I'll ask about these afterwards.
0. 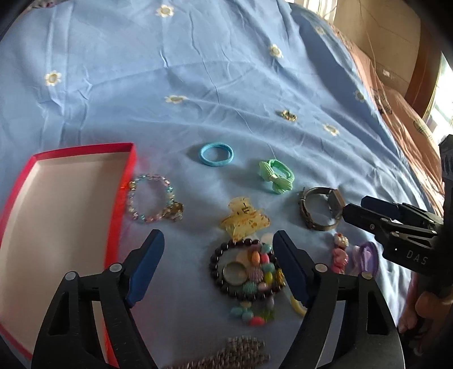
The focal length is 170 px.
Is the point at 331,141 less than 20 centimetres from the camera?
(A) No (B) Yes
A
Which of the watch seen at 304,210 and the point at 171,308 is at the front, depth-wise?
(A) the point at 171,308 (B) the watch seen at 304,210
A
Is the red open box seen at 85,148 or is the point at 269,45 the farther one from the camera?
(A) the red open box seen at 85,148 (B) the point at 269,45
B
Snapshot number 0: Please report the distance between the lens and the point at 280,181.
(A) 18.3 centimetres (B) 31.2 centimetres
A
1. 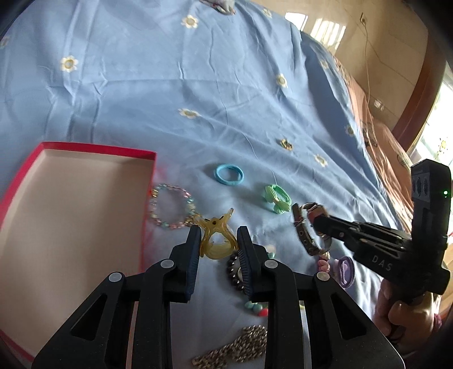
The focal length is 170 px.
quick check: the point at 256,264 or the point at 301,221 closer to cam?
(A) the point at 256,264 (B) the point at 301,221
A
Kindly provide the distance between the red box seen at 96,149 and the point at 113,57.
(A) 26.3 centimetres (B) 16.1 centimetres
A
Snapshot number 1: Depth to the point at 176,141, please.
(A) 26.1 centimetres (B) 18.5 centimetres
A
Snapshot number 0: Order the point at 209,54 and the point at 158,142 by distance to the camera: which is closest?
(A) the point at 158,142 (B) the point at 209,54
A
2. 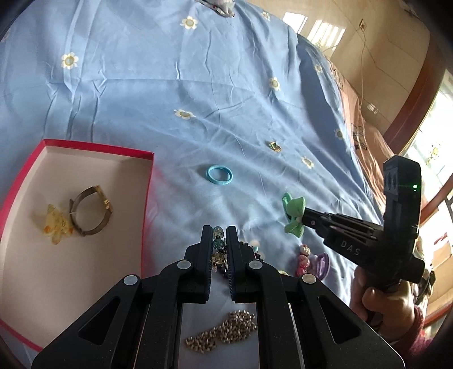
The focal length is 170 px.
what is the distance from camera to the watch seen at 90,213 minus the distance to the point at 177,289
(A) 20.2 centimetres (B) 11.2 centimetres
B
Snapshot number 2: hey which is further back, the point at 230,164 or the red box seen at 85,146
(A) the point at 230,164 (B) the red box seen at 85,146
A
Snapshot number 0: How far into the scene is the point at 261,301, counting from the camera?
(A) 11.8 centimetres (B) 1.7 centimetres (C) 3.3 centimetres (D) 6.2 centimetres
A
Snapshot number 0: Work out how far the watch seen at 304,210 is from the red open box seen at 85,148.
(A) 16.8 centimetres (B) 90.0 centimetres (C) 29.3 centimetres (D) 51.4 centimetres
C
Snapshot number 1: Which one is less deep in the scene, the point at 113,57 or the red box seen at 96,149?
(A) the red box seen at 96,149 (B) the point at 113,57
A
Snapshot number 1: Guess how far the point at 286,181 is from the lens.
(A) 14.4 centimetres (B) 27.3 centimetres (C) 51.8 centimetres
B
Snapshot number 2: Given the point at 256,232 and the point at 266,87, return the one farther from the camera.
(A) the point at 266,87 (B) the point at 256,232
A
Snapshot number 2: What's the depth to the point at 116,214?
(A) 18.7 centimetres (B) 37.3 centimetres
A
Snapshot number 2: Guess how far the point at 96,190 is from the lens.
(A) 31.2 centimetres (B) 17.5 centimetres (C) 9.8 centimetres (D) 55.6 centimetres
B
